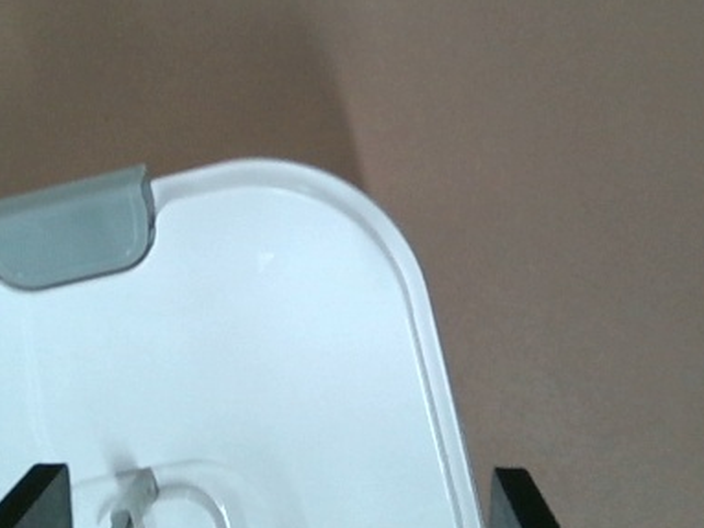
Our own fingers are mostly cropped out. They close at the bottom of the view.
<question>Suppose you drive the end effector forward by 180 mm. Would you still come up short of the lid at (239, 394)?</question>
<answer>no</answer>
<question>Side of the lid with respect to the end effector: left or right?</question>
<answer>left</answer>
